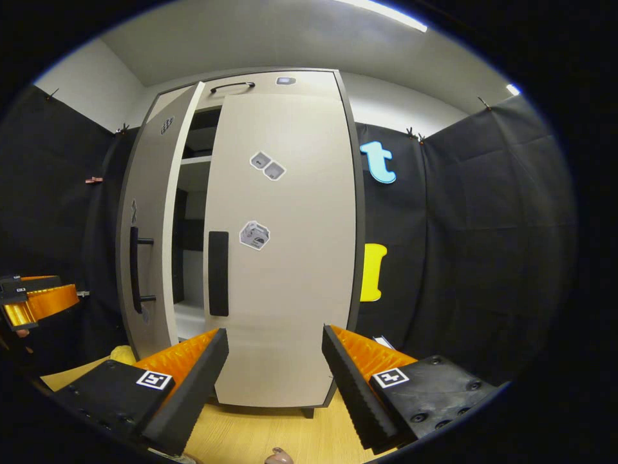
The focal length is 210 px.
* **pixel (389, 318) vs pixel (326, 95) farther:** Pixel (389, 318).
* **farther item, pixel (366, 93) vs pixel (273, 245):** Pixel (366, 93).
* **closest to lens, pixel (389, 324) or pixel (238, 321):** Pixel (238, 321).
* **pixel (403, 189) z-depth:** 1049 mm.
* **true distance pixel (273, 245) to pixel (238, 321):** 147 mm.
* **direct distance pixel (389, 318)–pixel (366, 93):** 1682 mm.
